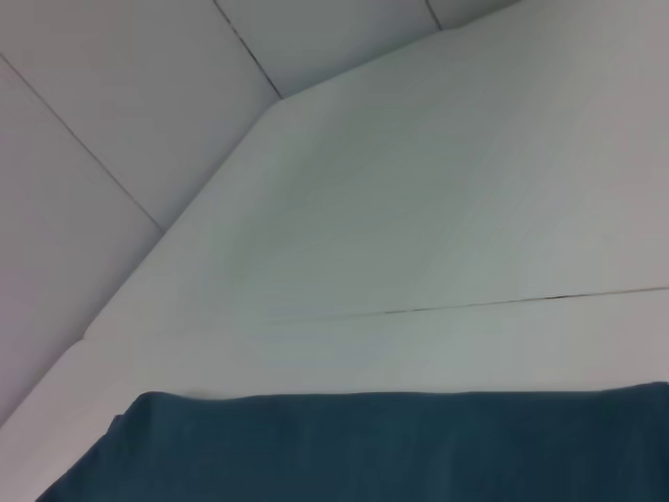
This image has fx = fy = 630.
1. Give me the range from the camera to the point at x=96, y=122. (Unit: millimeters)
The point at x=96, y=122 sits about 975 mm away.
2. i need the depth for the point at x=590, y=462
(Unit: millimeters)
I'd say 323 mm.
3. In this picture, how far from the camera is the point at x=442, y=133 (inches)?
Looks like 28.0 in.
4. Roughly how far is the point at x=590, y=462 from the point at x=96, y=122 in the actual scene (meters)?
About 0.876 m.
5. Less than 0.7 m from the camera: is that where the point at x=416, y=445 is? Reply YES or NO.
YES
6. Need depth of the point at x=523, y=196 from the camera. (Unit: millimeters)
The depth is 533 mm.
